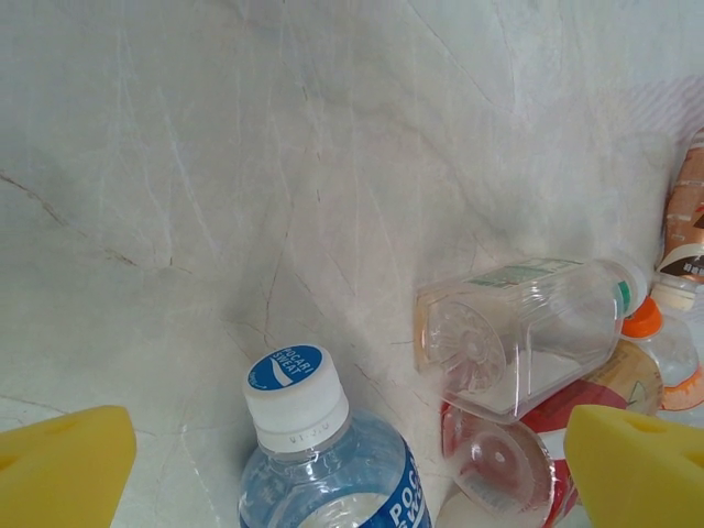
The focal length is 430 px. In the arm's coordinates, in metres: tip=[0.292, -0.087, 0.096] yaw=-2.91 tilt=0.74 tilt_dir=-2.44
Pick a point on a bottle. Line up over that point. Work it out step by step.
Bottle: pixel (504, 336)
Where the gripper would land: (207, 340)
Gap right in the picture ≈ 0.100 m
Gap up in the picture ≈ -0.006 m
Picture right, in the arm's axes = (cos(yaw), sin(yaw)) = (cos(-2.91), sin(-2.91)) = (-0.973, -0.230)
Picture up, in the arm's axes = (-sin(yaw), cos(yaw)) = (0.230, -0.973)
Move = gap right × picture right + gap up × picture up = 0.100 × (-0.973, -0.230) + (-0.006) × (0.230, -0.973) = (-0.099, -0.017) m
Target = tip + move = (0.292, -0.087) + (-0.099, -0.017) = (0.193, -0.104) m
Length of the move = √((-0.099)² + (-0.017)²) = 0.100 m
Lined up before moving (within 0.02 m)? 0.100 ≥ 0.02, so no
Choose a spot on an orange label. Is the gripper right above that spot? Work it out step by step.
Orange label: pixel (683, 396)
Where the gripper would land: (207, 340)
Gap right in the picture ≈ 0.350 m
Gap up in the picture ≈ -0.104 m
Picture right, in the arm's axes = (cos(yaw), sin(yaw)) = (cos(-2.91), sin(-2.91)) = (-0.973, -0.230)
Picture up, in the arm's axes = (-sin(yaw), cos(yaw)) = (0.230, -0.973)
Move = gap right × picture right + gap up × picture up = 0.350 × (-0.973, -0.230) + (-0.104) × (0.230, -0.973) = (-0.364, 0.021) m
Target = tip + move = (0.292, -0.087) + (-0.364, 0.021) = (-0.072, -0.066) m
Length of the move = √((-0.364)² + 0.021²) = 0.365 m
Lined up (within 0.02 m)? 0.365 ≥ 0.02, so no
